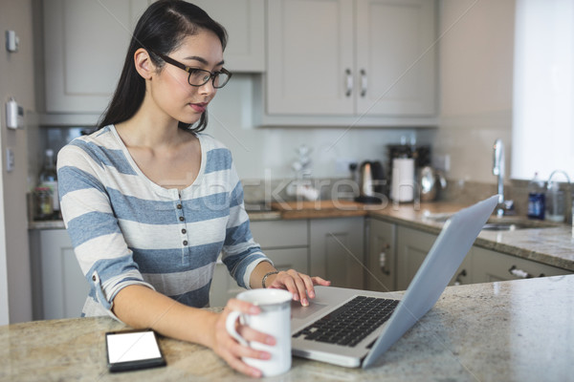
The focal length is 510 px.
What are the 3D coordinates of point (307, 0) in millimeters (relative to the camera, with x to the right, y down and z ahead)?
(115, -1065, 2850)

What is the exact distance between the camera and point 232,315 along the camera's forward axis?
659mm

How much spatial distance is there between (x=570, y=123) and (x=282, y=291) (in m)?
2.02

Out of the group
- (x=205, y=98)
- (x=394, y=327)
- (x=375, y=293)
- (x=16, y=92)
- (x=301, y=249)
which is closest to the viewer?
(x=394, y=327)

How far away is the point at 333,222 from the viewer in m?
2.78

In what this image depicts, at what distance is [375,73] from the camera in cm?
300

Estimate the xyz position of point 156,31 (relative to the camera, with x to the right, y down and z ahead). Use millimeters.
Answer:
(-309, -377, 1208)

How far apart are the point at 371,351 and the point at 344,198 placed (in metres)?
2.66

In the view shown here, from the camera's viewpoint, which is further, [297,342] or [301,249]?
[301,249]

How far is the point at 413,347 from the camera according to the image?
0.77m

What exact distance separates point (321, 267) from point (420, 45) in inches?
58.1

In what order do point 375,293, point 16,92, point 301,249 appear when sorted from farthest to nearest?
1. point 301,249
2. point 16,92
3. point 375,293

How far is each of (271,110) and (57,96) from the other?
111 cm

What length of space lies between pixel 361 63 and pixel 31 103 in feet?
5.83

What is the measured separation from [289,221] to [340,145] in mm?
848

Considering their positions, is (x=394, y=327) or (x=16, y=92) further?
(x=16, y=92)

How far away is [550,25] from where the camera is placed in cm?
233

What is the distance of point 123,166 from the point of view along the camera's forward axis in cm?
118

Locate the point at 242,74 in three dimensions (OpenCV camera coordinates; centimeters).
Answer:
(-27, -71, 312)

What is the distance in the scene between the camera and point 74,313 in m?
2.48

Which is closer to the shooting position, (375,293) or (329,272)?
(375,293)

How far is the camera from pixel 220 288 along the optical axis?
8.77 ft

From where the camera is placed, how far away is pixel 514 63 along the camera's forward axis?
8.25ft
